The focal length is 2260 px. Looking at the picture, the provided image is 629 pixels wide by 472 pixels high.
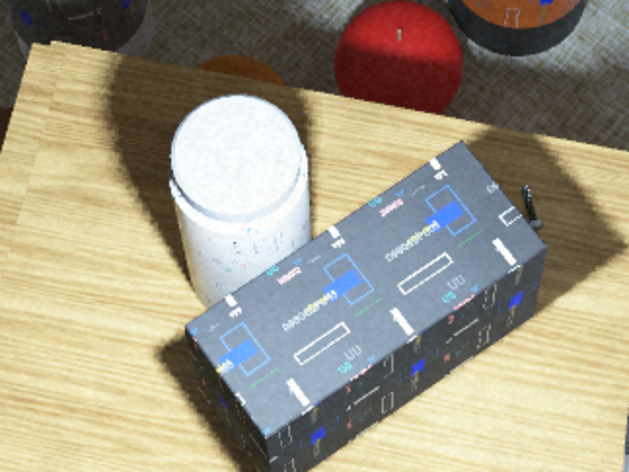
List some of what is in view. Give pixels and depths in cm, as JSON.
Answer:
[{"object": "jar", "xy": [238, 192], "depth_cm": 97.5}, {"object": "box", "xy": [367, 314], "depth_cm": 100.5}]

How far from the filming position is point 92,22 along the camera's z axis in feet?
4.452

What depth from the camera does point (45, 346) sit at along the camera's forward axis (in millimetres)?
1107

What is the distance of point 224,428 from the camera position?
1.090 metres

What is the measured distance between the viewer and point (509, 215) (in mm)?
1021

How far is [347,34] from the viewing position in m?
1.384
